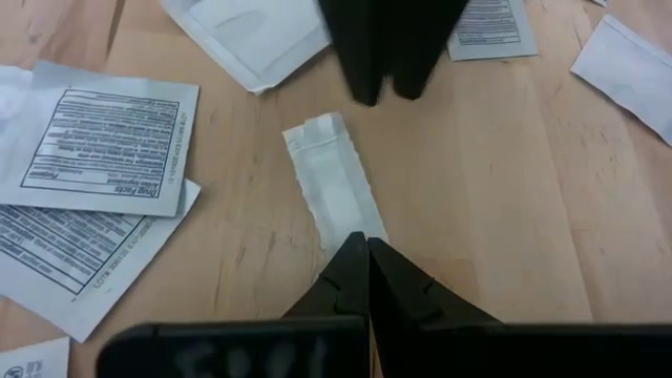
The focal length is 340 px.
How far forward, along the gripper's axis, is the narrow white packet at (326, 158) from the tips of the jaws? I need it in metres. 0.020
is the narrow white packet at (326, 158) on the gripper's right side No.
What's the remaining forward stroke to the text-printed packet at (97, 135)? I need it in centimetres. 0.8
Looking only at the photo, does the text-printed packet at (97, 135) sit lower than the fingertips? No.
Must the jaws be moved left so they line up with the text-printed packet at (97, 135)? Yes.
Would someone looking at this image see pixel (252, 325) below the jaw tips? Yes.
